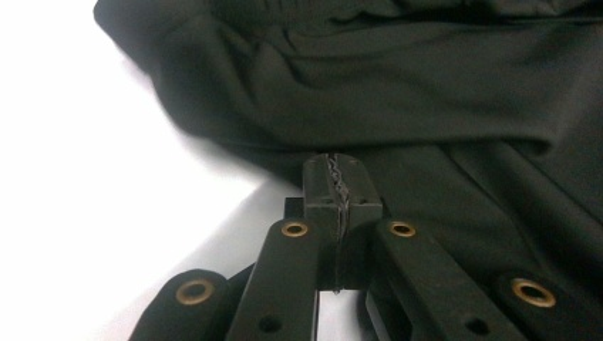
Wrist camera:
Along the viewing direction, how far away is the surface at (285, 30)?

The z-distance from the camera to the surface at (285, 30) is 157 millimetres.

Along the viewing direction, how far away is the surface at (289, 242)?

The z-distance from the camera to the surface at (289, 242) is 70 millimetres.

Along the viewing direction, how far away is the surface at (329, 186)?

The z-distance from the camera to the surface at (329, 186) is 88 millimetres.

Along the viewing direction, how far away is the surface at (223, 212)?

The z-distance from the camera to the surface at (223, 212) is 125 millimetres.

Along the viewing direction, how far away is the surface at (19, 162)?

The z-distance from the camera to the surface at (19, 162) is 122 millimetres.

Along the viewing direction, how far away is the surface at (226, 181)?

The z-distance from the camera to the surface at (226, 181) is 129 millimetres.

